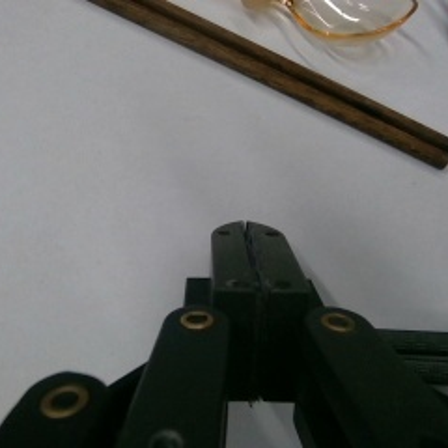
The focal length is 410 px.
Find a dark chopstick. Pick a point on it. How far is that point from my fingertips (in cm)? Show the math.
Where the fingertips would meet: at (235, 247), depth ≈ 11.2 cm
Dark chopstick: at (372, 124), depth ≈ 12.6 cm
Ahead = object depth - fingertip depth = 12.6 - 11.2 = 1.4 cm
Right of the fingertips ≈ 4.4 cm
Down from the fingertips ≈ -3.8 cm
Distance = √(ahead² + right² + down²) = √(1.4² + 4.4² + (-3.8)²) = 6.0 cm
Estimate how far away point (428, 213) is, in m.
0.117
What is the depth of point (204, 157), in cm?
12.9
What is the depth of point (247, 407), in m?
0.085
